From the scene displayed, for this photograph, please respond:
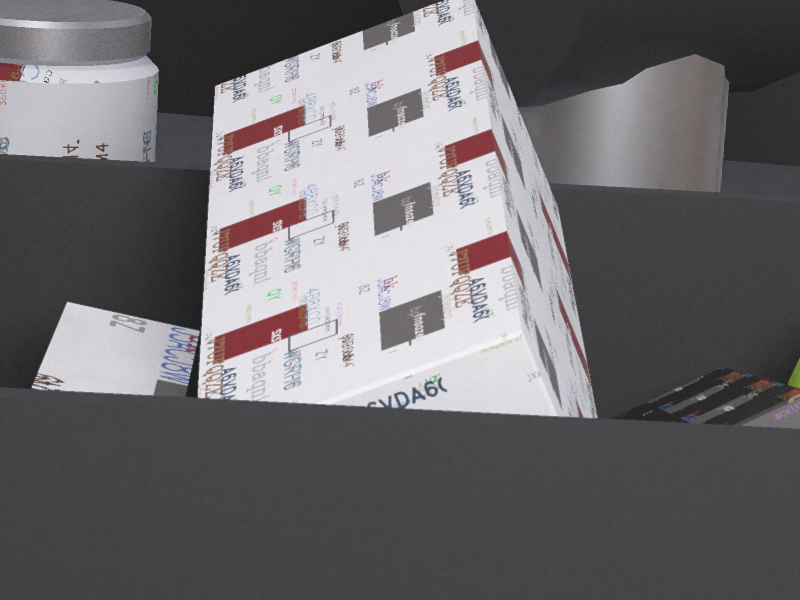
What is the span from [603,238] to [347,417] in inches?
10.31

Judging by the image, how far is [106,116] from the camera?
1053 millimetres

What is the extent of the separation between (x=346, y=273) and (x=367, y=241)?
13 mm

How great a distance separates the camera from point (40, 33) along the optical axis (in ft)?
3.416

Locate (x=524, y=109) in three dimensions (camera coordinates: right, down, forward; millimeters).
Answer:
(41, -63, 1027)

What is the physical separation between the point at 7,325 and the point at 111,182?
0.163 feet

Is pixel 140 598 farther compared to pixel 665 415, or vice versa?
pixel 665 415

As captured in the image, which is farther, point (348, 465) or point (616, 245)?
point (616, 245)

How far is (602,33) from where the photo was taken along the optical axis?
98.2cm

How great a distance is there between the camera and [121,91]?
1056mm

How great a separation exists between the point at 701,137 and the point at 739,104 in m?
0.583

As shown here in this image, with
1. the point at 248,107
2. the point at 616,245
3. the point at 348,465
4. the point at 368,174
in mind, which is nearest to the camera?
the point at 348,465

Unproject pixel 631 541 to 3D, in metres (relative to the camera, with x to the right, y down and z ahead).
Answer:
(0.046, 0.048, 0.613)

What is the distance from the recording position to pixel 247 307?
0.679 meters

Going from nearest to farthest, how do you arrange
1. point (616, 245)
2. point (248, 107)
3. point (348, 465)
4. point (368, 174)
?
point (348, 465) < point (368, 174) < point (248, 107) < point (616, 245)

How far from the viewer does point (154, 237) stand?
85.5cm

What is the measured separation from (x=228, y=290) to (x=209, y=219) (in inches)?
1.69

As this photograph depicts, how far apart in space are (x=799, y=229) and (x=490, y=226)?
209mm

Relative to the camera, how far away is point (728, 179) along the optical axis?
1559 millimetres

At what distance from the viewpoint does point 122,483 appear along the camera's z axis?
23.97 inches

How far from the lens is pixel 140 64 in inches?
42.10

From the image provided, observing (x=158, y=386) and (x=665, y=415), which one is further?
(x=665, y=415)

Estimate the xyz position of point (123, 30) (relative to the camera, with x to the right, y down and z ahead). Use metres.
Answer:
(-0.094, -0.091, 1.055)
